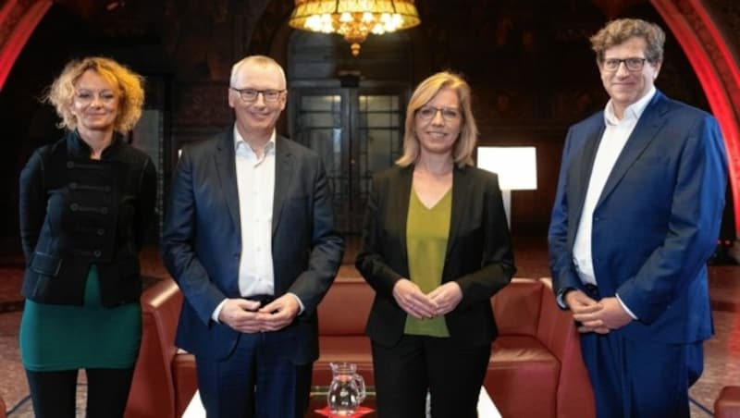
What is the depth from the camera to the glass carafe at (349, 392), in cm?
319.3
